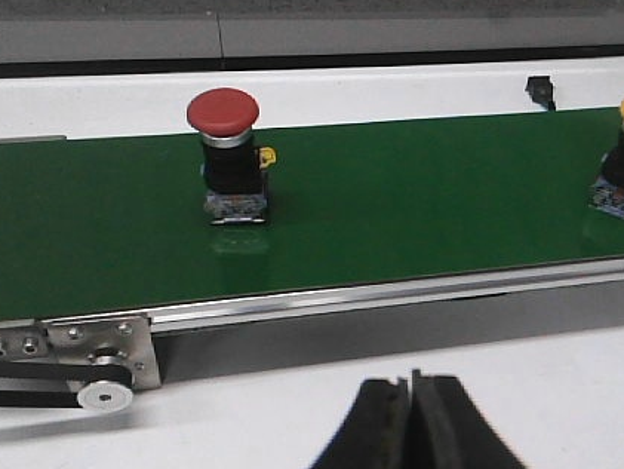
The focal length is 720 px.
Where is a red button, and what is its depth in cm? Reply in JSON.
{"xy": [221, 112], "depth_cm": 38.3}
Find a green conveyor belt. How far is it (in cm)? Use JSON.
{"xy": [67, 227], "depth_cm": 42.1}
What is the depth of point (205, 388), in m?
0.43
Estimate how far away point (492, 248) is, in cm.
43.6
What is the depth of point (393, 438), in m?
0.10
